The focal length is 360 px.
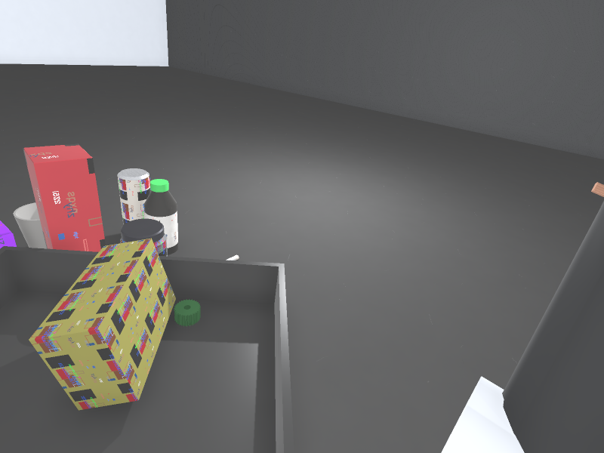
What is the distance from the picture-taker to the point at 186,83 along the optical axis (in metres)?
2.624

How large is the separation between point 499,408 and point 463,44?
2.460m

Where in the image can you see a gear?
(187, 312)

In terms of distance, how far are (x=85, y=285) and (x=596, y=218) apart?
46.7 centimetres

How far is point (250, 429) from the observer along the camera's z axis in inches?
15.41

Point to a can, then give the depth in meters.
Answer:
(133, 192), 0.645 meters

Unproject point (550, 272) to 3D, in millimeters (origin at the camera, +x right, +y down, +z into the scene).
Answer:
(546, 102, 790)

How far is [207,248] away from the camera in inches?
27.87

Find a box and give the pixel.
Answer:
(66, 197)

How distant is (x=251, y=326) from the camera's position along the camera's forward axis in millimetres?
530

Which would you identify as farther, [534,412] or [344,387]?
[344,387]

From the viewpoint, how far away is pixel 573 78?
1.971 m

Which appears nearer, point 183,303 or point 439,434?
point 439,434

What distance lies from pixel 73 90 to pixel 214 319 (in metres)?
1.948

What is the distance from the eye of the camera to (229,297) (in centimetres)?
57.0

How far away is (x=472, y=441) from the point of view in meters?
0.206

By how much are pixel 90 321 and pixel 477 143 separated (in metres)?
2.097

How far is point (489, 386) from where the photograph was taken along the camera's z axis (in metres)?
0.238

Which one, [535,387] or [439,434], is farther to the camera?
[439,434]

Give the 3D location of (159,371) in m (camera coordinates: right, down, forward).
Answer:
(-0.176, 0.179, 0.443)
